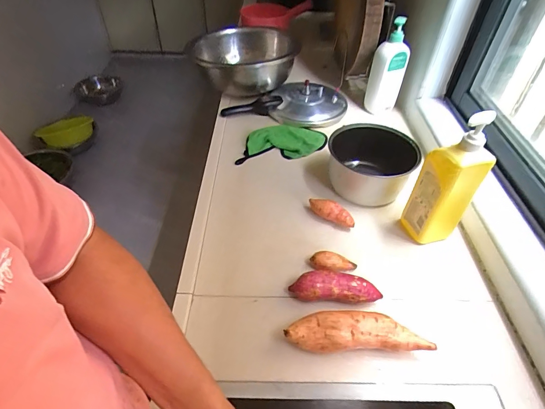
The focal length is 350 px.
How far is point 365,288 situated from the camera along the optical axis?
603 millimetres

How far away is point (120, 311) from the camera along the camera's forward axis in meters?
0.359

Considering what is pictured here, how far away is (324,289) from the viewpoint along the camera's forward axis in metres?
0.594

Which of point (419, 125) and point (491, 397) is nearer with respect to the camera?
point (491, 397)

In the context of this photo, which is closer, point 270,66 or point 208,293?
point 208,293

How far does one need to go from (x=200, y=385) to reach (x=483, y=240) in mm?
604

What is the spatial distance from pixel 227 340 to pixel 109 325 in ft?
0.856

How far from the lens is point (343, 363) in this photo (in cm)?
55.3

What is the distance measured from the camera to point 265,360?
1.831 ft

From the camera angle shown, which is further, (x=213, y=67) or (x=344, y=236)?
(x=213, y=67)

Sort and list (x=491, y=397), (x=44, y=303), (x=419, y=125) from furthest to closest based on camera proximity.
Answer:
(x=419, y=125) > (x=491, y=397) > (x=44, y=303)

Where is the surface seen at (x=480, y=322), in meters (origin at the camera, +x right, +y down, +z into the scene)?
(0.369, 0.209, 0.612)

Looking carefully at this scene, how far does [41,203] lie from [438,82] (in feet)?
3.624

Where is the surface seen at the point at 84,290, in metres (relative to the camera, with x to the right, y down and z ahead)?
(-0.194, 0.089, 0.357)

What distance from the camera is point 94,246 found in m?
0.370

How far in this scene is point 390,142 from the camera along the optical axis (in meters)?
0.844

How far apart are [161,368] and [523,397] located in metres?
0.536

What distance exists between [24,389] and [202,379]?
6.68 inches

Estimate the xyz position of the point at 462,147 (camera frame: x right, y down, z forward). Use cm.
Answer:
(32.7, -9.7, 59.3)

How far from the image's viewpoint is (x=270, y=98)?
3.483 feet

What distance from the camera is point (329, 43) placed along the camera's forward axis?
1.314 m

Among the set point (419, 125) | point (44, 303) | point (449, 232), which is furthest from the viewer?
point (419, 125)

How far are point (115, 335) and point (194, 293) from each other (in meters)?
0.276
